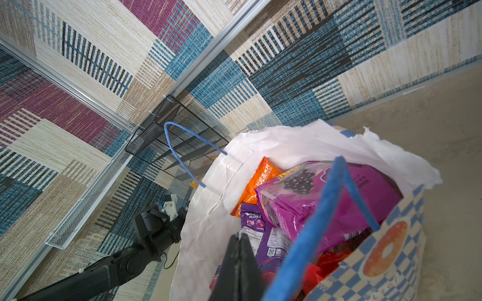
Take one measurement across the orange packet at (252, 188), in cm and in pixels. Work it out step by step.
Physical size ≈ 13.2 cm
Edges: (232, 215), (272, 164)
Size in pixels = √((272 - 232)² + (215 - 164)²) = 65 px
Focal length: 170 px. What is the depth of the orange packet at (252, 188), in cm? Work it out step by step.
Depth = focal length · physical size / size in pixels = 170 · 13.2 / 65 = 34.5 cm
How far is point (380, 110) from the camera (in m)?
0.442
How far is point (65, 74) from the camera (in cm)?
68.6
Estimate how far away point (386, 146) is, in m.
0.136
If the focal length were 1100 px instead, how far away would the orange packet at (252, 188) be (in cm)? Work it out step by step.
Depth = focal length · physical size / size in pixels = 1100 · 13.2 / 65 = 223.4 cm
